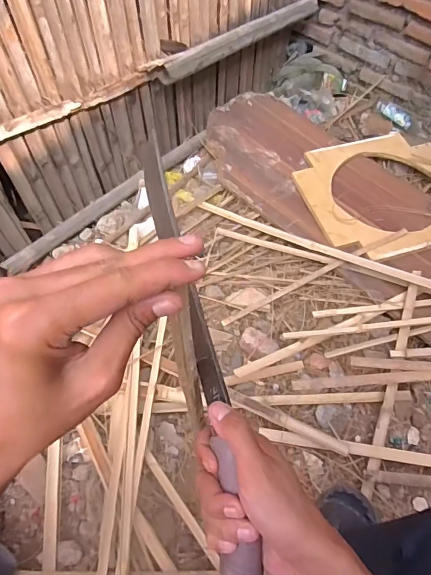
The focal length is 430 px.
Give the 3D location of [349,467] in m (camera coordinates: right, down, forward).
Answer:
(0.284, 0.379, 0.892)

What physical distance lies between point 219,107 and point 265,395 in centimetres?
100.1

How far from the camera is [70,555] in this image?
0.814m

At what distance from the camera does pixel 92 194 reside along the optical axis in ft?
4.026

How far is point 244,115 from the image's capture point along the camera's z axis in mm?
1471

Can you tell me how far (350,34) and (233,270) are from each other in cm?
100.8

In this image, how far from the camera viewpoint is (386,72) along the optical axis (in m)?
1.493

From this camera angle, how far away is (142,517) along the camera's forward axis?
831 millimetres

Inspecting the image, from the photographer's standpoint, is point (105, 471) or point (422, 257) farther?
point (422, 257)

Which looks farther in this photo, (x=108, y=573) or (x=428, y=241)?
(x=428, y=241)

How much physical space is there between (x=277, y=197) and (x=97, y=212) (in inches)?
20.51

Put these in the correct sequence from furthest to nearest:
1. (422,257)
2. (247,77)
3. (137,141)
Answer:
(247,77), (137,141), (422,257)

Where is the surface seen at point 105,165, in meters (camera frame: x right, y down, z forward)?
(-0.311, -0.347, 1.231)

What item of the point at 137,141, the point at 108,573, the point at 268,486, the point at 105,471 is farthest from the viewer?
the point at 137,141

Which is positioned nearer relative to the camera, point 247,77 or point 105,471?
point 105,471

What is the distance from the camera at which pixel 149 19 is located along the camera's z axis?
1.088 meters

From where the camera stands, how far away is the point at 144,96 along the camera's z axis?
1201 mm

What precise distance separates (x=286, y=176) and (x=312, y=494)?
87.7cm

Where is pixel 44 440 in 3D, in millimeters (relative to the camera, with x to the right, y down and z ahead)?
(-92, 83, 234)

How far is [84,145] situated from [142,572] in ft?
3.251

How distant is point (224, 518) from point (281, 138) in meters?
1.292

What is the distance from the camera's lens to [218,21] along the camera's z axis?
49.69 inches

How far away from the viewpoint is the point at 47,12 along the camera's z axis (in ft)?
2.946
